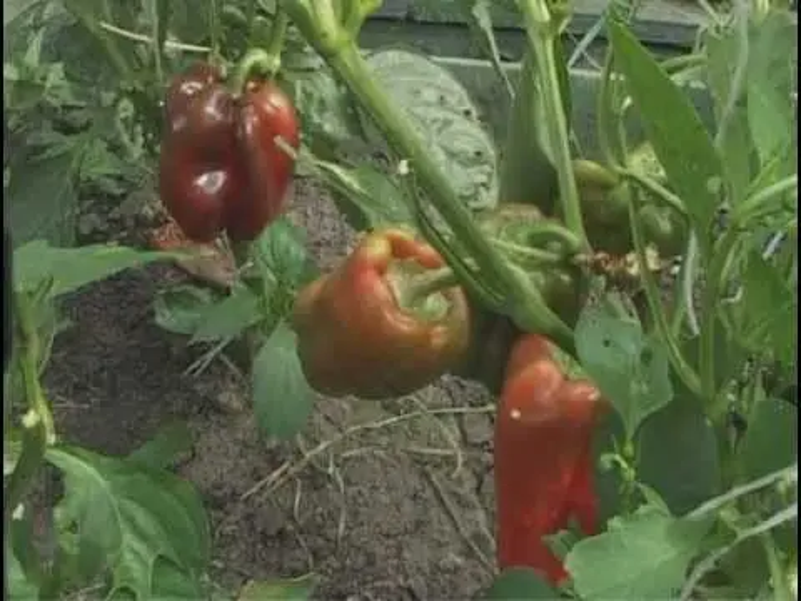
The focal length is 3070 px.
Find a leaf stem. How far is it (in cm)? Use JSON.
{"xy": [658, 303], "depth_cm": 148.2}
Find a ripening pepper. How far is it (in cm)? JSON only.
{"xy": [541, 458], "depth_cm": 164.5}
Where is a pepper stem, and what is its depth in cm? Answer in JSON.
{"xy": [421, 291], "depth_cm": 167.6}
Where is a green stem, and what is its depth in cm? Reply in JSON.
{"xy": [441, 194], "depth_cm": 154.9}
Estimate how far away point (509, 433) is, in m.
1.659
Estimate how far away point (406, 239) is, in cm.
170.2
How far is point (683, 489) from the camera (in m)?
1.418
